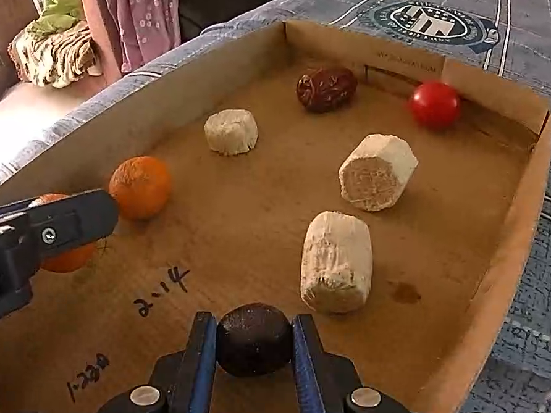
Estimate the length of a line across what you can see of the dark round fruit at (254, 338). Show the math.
Physical size ≈ 2.5 cm
Opposite edges: (254, 303), (254, 376)
Size in the image = 376 − 303 = 73 px
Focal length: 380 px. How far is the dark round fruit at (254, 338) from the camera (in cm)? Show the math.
Depth = focal length × physical size / size in the image = 380 × 2.5 / 73 = 13.0 cm
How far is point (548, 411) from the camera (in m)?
0.100
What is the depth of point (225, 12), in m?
1.233
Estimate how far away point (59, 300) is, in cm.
15.8
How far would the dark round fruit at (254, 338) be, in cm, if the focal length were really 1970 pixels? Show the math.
Depth = focal length × physical size / size in the image = 1970 × 2.5 / 73 = 67.5 cm
